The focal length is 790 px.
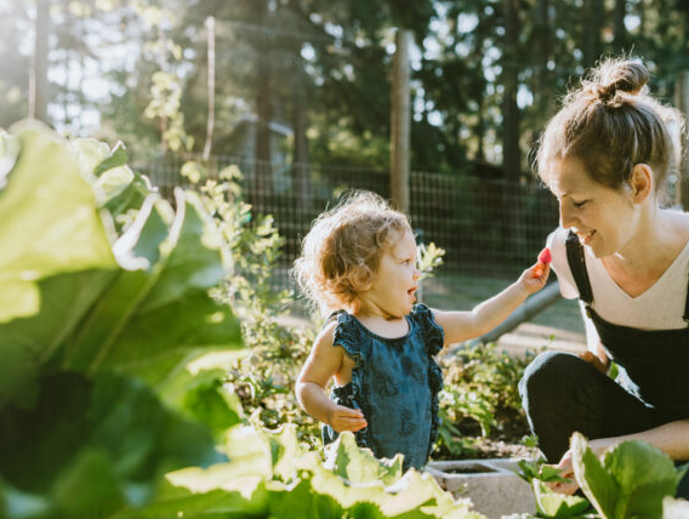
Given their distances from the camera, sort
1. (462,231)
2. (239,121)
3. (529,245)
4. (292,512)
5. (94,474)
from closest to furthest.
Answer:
1. (94,474)
2. (292,512)
3. (462,231)
4. (529,245)
5. (239,121)

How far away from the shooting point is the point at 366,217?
279 cm

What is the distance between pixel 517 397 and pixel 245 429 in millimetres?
3674

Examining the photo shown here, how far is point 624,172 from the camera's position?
2.07 meters

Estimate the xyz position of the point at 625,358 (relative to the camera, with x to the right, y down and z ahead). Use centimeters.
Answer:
(85, 30, 234)

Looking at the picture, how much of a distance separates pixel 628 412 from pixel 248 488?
1944mm

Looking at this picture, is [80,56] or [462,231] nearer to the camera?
[462,231]

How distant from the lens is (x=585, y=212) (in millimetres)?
2077

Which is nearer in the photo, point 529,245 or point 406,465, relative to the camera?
point 406,465

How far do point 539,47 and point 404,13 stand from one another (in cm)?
563

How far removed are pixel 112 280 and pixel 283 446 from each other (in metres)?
0.37

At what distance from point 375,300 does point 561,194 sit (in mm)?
857

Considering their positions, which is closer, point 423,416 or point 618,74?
point 618,74

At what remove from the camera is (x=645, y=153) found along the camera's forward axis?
212 centimetres

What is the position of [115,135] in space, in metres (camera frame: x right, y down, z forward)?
(-4.24, -2.30, 14.91)

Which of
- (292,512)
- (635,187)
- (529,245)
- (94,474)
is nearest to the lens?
(94,474)

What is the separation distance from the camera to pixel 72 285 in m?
0.46

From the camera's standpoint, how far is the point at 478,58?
20.5 meters

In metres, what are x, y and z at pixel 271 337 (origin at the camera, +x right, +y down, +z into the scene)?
(-0.33, 0.36, 3.60)

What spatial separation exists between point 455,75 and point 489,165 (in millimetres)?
4842

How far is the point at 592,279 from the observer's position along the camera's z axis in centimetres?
236

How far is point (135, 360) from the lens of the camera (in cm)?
51

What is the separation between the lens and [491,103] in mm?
19579
